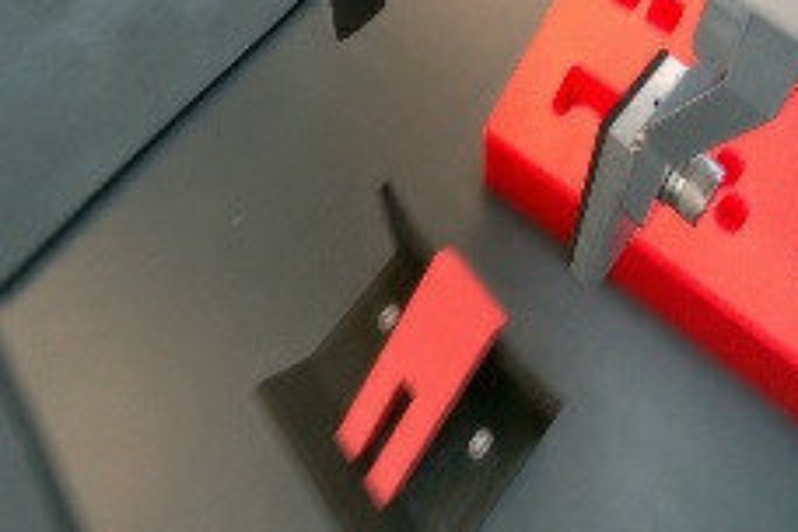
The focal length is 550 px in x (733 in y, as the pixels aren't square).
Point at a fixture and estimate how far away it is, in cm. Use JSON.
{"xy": [453, 509], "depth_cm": 29.4}
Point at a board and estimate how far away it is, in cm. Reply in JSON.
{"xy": [768, 257], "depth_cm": 28.0}
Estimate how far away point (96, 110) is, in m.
0.360
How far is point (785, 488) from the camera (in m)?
0.292
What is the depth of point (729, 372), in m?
0.312
